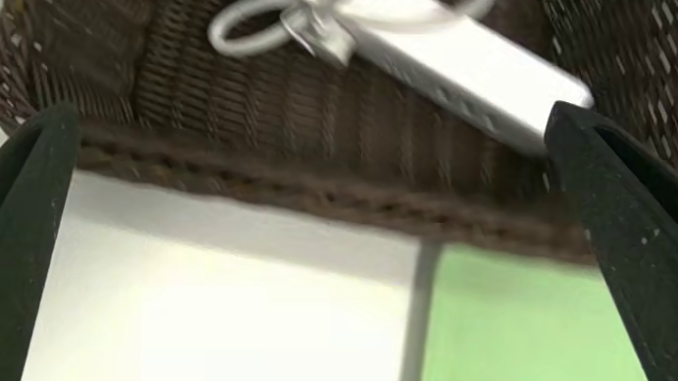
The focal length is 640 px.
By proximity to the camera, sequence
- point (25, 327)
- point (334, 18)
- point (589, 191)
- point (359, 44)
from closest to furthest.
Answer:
point (25, 327) → point (589, 191) → point (334, 18) → point (359, 44)

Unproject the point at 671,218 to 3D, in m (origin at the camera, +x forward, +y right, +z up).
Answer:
(0.093, 0.045, -0.004)

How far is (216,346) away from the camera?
334 mm

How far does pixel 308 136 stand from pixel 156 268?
0.110 metres

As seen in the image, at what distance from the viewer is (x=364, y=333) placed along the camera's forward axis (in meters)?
0.343

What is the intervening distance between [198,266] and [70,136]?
23.8 cm

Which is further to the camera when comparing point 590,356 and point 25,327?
point 590,356

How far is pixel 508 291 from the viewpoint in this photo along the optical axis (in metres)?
0.352

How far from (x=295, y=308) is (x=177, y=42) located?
16.2 cm

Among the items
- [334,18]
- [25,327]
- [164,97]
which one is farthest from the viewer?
[164,97]

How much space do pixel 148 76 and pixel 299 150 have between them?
95 millimetres

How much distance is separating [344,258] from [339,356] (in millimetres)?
51

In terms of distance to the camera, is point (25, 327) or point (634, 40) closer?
point (25, 327)

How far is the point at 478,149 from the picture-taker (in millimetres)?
354

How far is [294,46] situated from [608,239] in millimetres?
274

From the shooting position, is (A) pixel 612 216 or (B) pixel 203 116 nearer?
(A) pixel 612 216

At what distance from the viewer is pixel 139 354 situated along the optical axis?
0.329m

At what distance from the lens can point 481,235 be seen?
0.255 metres

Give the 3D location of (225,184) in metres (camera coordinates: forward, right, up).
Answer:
(0.247, -0.045, 0.003)

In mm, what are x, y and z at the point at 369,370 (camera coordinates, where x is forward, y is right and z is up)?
(339, 14, -92)

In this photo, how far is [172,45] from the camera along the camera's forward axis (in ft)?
1.141

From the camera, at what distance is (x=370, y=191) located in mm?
252

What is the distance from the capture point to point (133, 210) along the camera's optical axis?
0.347 metres
